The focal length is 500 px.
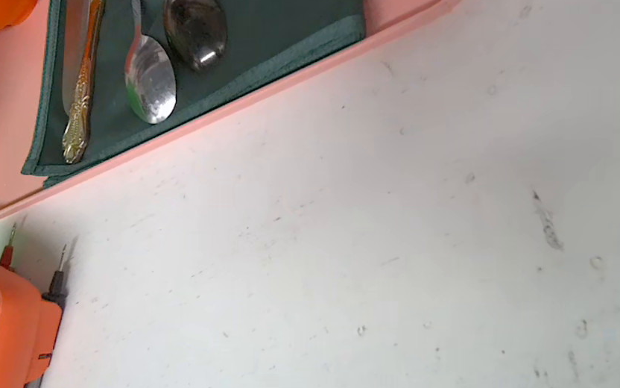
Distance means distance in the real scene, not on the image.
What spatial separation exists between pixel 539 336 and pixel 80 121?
280mm

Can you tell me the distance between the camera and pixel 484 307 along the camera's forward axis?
20.1 cm

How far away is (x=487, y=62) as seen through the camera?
0.215m

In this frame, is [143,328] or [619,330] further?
[143,328]

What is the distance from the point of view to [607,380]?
0.590 ft

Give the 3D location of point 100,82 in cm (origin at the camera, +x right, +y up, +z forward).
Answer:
(-13.9, 7.0, 32.0)

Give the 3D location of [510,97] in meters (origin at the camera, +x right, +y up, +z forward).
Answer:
(0.081, 0.038, 0.208)

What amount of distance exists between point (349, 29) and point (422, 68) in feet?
0.121

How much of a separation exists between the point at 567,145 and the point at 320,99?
0.110m

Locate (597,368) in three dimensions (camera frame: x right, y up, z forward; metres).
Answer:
(0.096, -0.054, 0.181)

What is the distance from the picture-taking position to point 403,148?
0.739 feet

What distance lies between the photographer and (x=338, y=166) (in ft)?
0.785

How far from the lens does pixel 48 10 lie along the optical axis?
0.375 metres

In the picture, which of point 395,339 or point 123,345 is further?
point 123,345

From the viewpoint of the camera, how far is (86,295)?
30.1cm

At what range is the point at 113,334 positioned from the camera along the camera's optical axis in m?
0.285

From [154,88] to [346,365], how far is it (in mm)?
179

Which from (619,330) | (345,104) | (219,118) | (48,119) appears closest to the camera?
(619,330)

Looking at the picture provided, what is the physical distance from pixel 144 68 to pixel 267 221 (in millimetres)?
121

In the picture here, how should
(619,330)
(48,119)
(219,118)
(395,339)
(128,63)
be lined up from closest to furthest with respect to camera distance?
1. (619,330)
2. (395,339)
3. (219,118)
4. (128,63)
5. (48,119)

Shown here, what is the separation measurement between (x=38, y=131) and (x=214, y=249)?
16.6cm

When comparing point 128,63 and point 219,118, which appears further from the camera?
point 128,63

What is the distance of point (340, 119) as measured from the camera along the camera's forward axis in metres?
0.243
